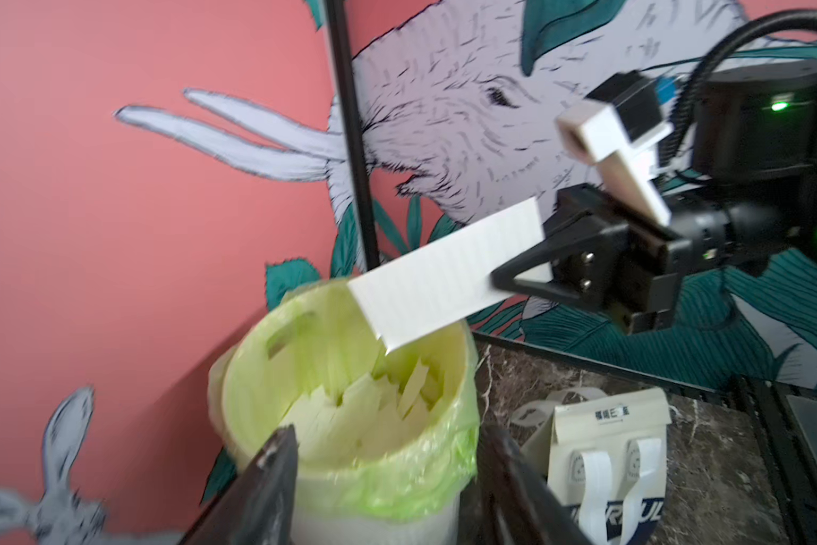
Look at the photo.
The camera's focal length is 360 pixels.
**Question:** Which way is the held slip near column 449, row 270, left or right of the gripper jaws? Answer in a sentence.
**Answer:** To line up with the held slip near column 449, row 270, the gripper must shift right.

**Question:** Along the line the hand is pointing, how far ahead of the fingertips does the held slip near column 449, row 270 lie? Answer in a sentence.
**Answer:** The forward offset of the held slip near column 449, row 270 from the gripper's fingertips along the tool axis is 15.6 cm.

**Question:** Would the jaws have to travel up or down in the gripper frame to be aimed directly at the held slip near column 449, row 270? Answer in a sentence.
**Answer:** In the gripper's own frame, the vertical direction toward the held slip near column 449, row 270 is down.

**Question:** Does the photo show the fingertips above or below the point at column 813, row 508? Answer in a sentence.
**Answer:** In the photo, the fingertips are above the point at column 813, row 508.

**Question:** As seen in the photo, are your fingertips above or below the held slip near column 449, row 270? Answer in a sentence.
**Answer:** The fingertips appear below the held slip near column 449, row 270 in the photo.

